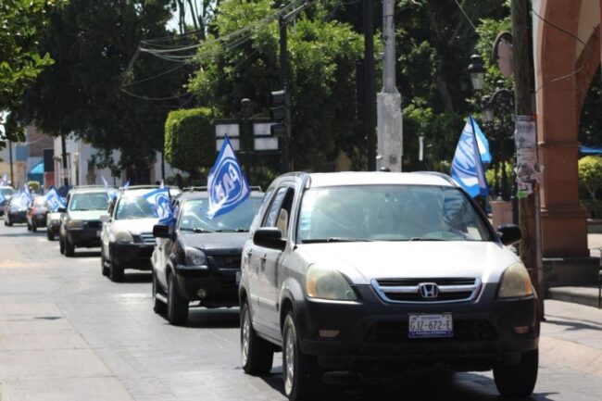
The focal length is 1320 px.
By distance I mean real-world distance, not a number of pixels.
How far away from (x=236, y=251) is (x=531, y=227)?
148 inches

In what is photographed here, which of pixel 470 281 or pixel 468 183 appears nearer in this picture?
pixel 470 281

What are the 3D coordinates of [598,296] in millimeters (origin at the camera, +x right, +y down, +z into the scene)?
(3991, 1291, 17688)

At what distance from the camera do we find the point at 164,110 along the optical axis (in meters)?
59.2

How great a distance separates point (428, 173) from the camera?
11.7 m

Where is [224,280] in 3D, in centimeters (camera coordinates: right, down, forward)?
(-97, 101, 1677)

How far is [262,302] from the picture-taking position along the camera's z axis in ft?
37.8

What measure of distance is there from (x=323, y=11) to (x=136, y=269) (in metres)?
21.5

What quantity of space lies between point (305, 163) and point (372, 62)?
1957cm

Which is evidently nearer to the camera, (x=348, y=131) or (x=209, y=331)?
(x=209, y=331)

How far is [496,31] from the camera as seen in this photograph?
46094mm

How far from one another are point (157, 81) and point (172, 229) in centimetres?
3975

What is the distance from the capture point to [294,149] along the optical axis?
4312cm

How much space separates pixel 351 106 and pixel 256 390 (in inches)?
1360

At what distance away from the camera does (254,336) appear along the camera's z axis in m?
12.0

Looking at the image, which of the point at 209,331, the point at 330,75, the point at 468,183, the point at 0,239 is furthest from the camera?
the point at 0,239

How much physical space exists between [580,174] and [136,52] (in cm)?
2327

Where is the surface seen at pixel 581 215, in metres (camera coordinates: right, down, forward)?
(4.30, 0.23, 20.27)

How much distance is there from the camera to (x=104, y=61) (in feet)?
189

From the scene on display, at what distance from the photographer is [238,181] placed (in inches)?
736

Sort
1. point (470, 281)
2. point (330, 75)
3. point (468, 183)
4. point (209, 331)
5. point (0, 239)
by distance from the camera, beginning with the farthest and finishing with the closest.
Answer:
point (0, 239)
point (330, 75)
point (468, 183)
point (209, 331)
point (470, 281)

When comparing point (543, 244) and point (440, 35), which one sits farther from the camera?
point (440, 35)

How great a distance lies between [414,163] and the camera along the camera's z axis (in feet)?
200
